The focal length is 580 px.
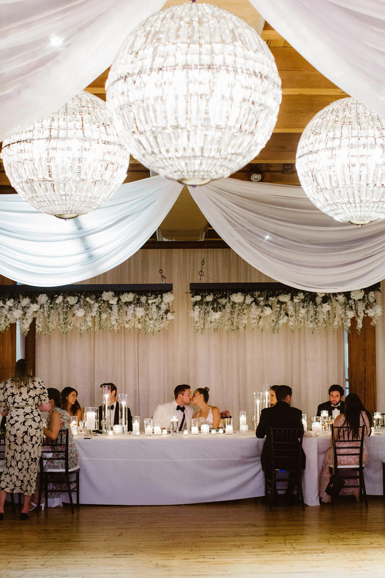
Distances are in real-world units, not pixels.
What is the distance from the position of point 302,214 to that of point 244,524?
324 cm

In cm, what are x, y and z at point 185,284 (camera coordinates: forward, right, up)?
(959, -12, 7)

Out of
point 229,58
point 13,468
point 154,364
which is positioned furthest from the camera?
point 154,364

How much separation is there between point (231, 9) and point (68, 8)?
3.79ft

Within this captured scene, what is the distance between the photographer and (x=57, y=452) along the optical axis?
6.13 metres

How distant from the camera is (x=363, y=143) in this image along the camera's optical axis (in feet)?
8.10

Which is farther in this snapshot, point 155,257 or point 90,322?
point 155,257

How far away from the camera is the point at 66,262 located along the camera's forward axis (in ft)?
13.8

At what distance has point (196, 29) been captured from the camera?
154 cm

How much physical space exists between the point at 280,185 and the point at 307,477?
11.9ft

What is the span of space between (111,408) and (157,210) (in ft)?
13.8

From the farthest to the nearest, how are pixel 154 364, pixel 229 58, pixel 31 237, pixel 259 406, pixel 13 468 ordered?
1. pixel 154 364
2. pixel 259 406
3. pixel 13 468
4. pixel 31 237
5. pixel 229 58

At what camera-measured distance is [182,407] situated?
23.4 feet

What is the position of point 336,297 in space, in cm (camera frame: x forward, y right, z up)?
(798, 198, -12)

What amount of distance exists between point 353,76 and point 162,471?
17.0ft

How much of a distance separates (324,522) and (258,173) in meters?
3.56

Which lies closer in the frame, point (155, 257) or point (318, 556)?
point (318, 556)

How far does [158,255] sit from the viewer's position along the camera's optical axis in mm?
9641

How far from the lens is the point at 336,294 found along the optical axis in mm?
7984

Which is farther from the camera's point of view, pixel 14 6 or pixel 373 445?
pixel 373 445

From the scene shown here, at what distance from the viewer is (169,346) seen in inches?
370

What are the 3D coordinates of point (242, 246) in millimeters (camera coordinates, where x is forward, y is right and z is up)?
(4176, 362, 305)

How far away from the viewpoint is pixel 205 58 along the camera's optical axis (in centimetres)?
150
